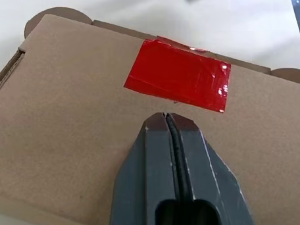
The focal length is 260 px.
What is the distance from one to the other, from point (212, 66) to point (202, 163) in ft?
0.233

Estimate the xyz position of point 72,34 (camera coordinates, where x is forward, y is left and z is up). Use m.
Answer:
(0.127, 0.039, 0.039)

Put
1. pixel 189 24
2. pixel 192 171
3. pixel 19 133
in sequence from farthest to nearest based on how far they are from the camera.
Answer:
pixel 189 24 > pixel 19 133 > pixel 192 171

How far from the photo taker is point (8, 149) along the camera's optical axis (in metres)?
0.091

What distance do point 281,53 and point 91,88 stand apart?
0.649 feet

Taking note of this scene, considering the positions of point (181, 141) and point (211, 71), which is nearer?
point (181, 141)

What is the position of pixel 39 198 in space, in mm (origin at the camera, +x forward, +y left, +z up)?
(84, 36, -28)

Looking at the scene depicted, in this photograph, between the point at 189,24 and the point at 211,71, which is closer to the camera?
the point at 211,71

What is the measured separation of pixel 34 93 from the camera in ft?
0.348

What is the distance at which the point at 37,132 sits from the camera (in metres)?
0.097

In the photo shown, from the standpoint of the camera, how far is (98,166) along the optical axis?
0.092 m

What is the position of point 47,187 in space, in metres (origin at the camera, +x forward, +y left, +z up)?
(0.086, 0.034, -0.025)

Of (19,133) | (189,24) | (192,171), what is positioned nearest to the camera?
(192,171)

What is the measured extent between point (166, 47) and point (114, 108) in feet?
0.145

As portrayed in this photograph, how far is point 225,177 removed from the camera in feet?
0.210

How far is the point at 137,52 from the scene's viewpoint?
0.409 feet

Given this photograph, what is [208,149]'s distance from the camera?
70 millimetres

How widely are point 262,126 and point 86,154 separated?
0.074 meters

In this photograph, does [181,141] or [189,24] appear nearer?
[181,141]

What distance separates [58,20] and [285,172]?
0.417 ft

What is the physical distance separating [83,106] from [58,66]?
2.5 cm

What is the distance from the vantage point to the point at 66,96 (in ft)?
0.351

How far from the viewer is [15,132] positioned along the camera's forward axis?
0.313 ft
